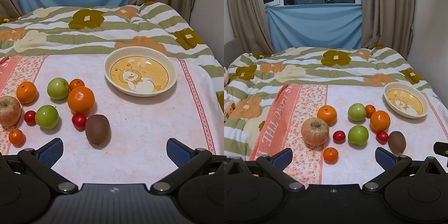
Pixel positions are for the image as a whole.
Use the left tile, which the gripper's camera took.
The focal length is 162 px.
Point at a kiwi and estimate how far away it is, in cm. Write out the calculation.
Location: (97, 130)
Opposite edges: (97, 114), (97, 145)
Size in the image = 145 - 114 = 31 px
Physical size ~ 6.1 cm
Depth = focal length * physical size / size in the image = 162 * 6.1 / 31 = 31.9 cm
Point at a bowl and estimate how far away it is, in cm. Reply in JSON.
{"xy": [140, 71], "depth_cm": 44.9}
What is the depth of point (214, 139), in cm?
31.4
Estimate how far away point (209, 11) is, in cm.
98.6
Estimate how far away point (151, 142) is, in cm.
32.1
